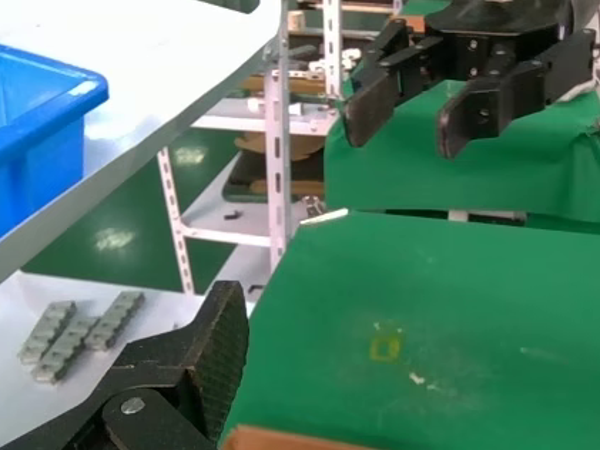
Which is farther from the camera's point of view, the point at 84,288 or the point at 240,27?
the point at 84,288

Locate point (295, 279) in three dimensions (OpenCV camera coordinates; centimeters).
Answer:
(-0.2, 7.1, 80.8)

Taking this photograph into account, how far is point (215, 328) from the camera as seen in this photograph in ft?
0.43

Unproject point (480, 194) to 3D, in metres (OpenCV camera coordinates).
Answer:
(0.433, -0.074, 1.440)

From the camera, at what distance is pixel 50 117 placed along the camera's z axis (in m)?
0.37

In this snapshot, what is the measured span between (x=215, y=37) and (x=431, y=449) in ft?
1.52

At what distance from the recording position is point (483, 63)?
14.05 inches

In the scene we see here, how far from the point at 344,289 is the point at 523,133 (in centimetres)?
83.4

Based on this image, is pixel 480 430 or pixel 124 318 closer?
pixel 480 430

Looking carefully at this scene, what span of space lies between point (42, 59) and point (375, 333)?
0.45 m

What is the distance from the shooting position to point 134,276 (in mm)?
2385

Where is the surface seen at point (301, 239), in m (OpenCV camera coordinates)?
(0.006, 0.022, 0.887)

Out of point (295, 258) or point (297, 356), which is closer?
point (297, 356)

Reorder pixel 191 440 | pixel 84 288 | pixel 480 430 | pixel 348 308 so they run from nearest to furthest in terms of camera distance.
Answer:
1. pixel 191 440
2. pixel 480 430
3. pixel 348 308
4. pixel 84 288

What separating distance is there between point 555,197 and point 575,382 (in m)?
0.88

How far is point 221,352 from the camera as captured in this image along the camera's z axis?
0.13 m

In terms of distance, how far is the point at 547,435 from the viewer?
0.57 metres

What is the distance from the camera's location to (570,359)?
0.66m

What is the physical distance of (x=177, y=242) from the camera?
6.174 ft

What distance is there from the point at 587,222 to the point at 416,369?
3.091ft

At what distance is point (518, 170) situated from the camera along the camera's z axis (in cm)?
143.3

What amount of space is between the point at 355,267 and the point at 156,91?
15.02 inches

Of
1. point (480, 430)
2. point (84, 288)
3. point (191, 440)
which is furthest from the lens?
point (84, 288)
